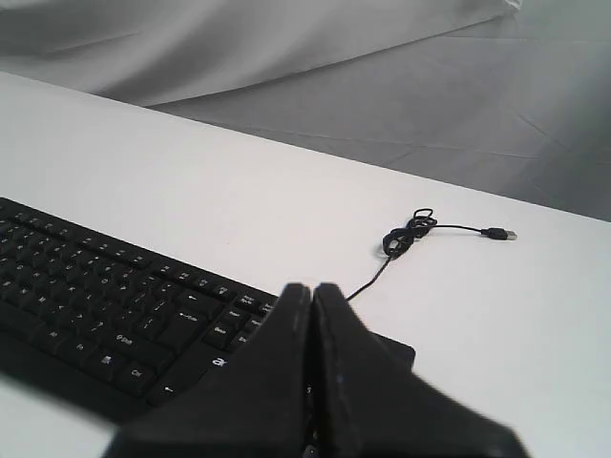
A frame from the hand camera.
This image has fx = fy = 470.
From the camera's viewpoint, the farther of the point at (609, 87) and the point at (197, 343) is the point at (609, 87).
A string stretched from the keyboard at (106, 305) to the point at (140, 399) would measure 3.6 inches.
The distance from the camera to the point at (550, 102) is 39.9 inches.
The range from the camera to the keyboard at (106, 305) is 14.0 inches.
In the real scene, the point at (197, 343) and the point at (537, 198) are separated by 39.4 inches, point to point.
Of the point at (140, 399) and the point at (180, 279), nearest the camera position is the point at (140, 399).
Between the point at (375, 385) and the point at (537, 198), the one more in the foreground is the point at (375, 385).
